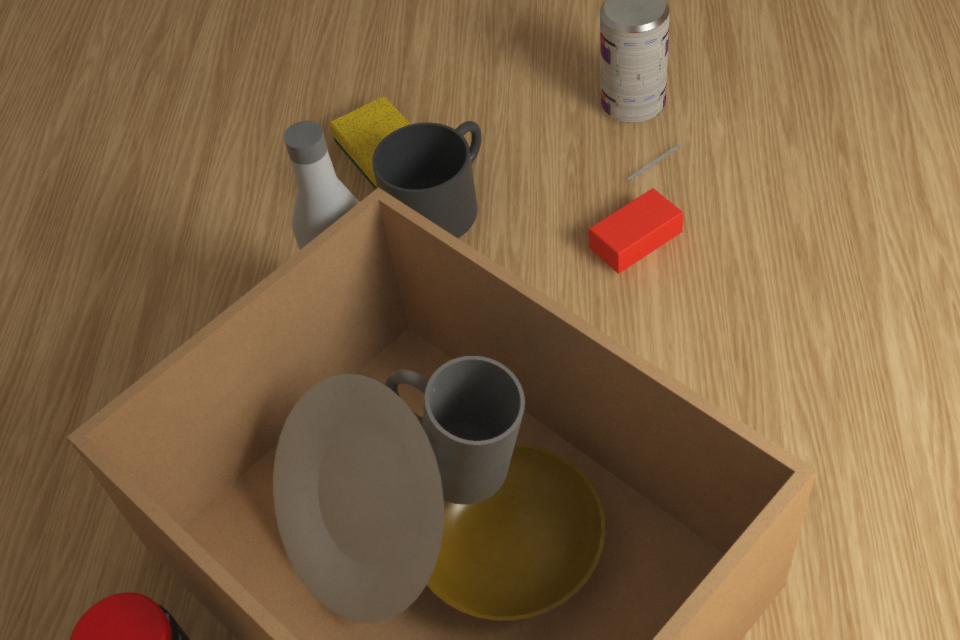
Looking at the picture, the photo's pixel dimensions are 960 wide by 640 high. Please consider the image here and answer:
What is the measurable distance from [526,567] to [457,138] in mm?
418

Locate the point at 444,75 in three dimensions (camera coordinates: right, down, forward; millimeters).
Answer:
(-38, -265, 1240)

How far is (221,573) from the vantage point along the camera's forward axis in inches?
28.04

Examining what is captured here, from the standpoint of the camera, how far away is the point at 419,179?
1140 mm

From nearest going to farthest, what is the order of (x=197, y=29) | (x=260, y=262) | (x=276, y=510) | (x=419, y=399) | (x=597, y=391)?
(x=597, y=391) < (x=276, y=510) < (x=419, y=399) < (x=260, y=262) < (x=197, y=29)

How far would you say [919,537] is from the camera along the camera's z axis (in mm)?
864

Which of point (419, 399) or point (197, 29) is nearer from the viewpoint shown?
point (419, 399)

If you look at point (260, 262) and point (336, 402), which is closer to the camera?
point (336, 402)

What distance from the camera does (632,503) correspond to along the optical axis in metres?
0.901

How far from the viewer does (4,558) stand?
92.7 cm

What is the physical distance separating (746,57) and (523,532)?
0.601 meters

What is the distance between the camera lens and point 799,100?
3.822 feet

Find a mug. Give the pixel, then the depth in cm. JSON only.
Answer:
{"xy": [429, 167], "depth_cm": 112.9}

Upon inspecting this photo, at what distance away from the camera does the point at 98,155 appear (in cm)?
121.4

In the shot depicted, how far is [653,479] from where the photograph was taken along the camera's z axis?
2.859 feet

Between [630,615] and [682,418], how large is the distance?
0.168 metres

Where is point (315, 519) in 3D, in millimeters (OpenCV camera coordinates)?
(-128, 155, 890)

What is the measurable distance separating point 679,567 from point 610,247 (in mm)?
304
